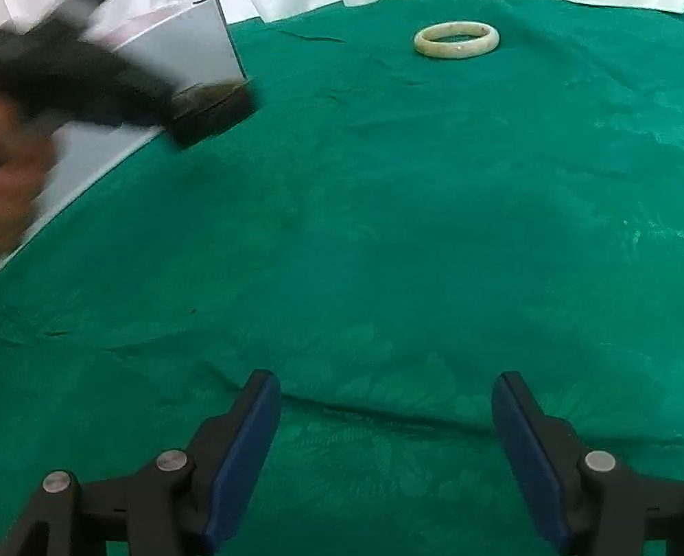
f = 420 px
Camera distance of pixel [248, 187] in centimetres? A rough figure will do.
23 centimeters

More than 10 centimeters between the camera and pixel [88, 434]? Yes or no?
Yes

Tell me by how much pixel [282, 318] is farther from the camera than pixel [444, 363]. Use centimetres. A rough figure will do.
3 centimeters

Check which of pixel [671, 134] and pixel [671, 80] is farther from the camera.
Pixel [671, 80]

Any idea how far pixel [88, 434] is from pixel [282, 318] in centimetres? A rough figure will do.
10 centimeters

